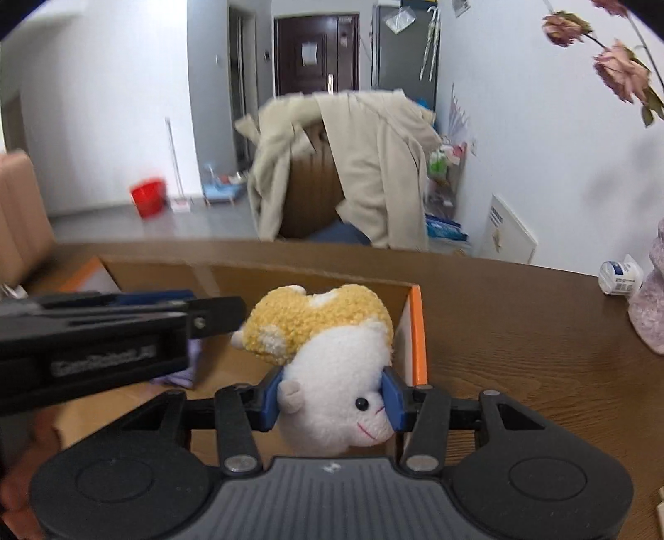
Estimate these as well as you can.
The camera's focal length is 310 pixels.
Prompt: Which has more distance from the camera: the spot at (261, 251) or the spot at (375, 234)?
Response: the spot at (375, 234)

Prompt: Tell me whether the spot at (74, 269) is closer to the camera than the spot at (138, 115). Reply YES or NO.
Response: YES

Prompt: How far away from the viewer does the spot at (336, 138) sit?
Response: 77.1 cm

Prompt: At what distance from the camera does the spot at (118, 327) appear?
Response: 7.3 cm

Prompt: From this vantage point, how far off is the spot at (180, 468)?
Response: 5.1 cm

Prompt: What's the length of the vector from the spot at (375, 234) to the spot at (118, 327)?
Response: 81.4 cm

